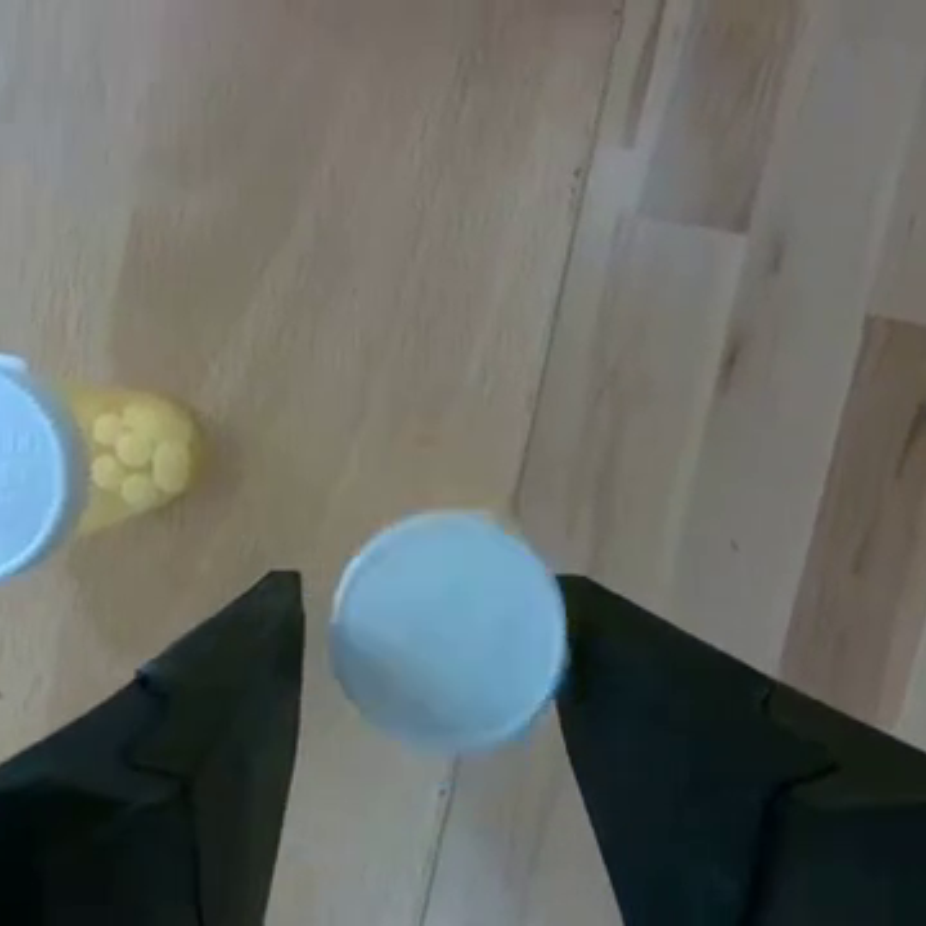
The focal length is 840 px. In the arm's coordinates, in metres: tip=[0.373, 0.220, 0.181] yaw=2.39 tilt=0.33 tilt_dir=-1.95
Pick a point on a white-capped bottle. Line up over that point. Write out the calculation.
White-capped bottle: pixel (443, 631)
Going straight down, the gripper lands at: (442, 615)
Error right in the picture ≈ 0.002 m
Error up in the picture ≈ 0.003 m
Picture right, in the arm's axes = (cos(yaw), sin(yaw)) = (cos(2.39), sin(2.39)) = (-0.731, 0.683)
Picture up, in the arm's axes = (-sin(yaw), cos(yaw)) = (-0.683, -0.731)
Move = error right × picture right + error up × picture up = 0.002 × (-0.731, 0.683) + 0.003 × (-0.683, -0.731) = (-0.004, -0.001) m
New position = tip + move = (0.373, 0.220) + (-0.004, -0.001) = (0.369, 0.219) m
Length of the move = √((-0.004)² + (-0.001)²) = 0.004 m
Lined up to begin with (within 0.02 m)? 0.004 < 0.02, so yes
